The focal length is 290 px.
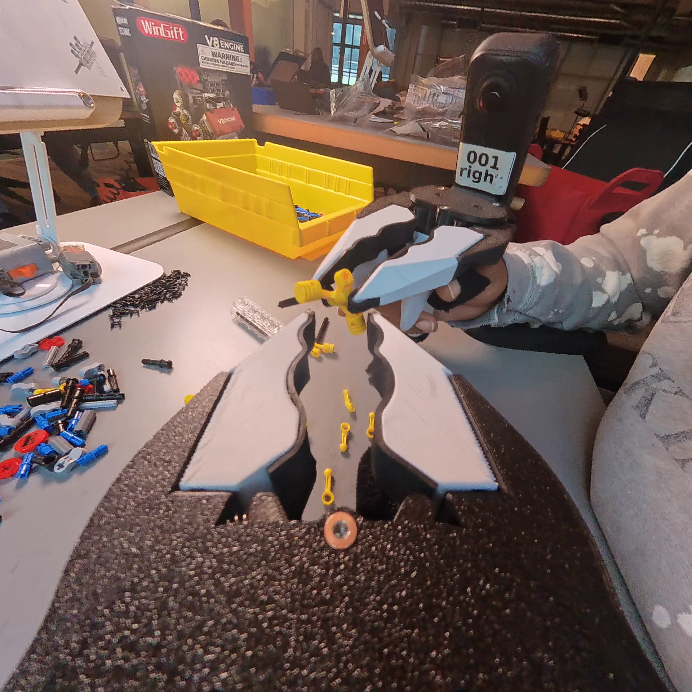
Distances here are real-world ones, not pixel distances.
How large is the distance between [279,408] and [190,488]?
0.03 metres

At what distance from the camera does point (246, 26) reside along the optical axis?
9.995 ft

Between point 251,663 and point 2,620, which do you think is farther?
point 2,620

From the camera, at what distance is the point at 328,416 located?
0.23 metres

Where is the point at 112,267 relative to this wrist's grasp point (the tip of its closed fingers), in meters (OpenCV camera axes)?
(-0.281, -0.081, 0.198)

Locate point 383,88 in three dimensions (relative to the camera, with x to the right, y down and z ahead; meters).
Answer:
(0.151, -1.031, 1.161)

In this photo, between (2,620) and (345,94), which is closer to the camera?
(2,620)

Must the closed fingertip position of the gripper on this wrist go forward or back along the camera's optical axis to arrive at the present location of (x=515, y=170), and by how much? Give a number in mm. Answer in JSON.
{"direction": "forward", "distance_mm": 43}

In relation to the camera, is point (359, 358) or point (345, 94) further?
point (345, 94)

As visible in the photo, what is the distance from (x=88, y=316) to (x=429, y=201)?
33.1cm

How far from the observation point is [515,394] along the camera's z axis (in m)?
0.28

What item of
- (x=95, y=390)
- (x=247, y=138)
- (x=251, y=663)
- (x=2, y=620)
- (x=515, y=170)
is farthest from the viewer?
(x=247, y=138)

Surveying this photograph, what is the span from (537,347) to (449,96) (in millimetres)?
543

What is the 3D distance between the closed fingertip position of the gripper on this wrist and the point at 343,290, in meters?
0.02

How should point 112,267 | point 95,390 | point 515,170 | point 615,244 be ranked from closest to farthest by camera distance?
point 515,170, point 95,390, point 615,244, point 112,267

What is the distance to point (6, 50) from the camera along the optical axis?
0.22 m

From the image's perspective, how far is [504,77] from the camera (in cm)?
16.2

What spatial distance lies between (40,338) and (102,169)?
2.09 metres

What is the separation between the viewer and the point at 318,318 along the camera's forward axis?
1.092ft

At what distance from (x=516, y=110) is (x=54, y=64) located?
0.37 meters

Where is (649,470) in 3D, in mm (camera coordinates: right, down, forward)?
(188, 77, 180)

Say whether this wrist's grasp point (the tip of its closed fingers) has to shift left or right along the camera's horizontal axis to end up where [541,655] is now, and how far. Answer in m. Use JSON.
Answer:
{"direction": "right", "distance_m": 0.026}

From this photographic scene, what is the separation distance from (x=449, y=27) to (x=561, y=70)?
193.9cm

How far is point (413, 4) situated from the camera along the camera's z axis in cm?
449.5

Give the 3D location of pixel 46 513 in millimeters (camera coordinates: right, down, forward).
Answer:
(-168, 93, 162)

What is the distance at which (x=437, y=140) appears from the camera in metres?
0.63

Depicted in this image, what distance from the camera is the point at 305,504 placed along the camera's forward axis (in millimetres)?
183
